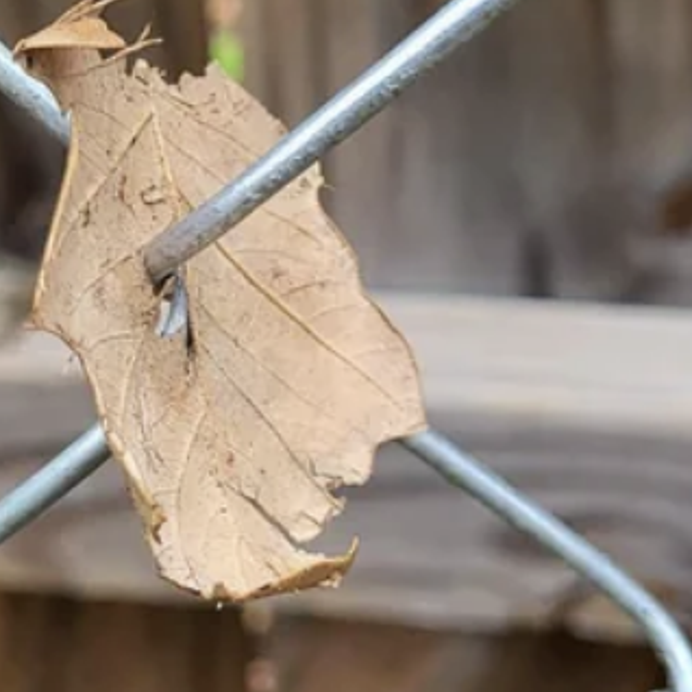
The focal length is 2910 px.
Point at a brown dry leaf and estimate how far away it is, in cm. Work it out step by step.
Position in the image: (242, 340)
Edges: (90, 5), (312, 584)
Size in pixels = sqrt((312 - 90)^2 + (584 - 5)^2) = 620 px
Actual size: about 4.9 cm
Distance = focal length * actual size / size in pixels = 2910 * 4.9 / 620 = 23.0 cm
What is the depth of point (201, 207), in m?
0.229
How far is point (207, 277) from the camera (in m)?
0.233
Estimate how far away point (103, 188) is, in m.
0.227
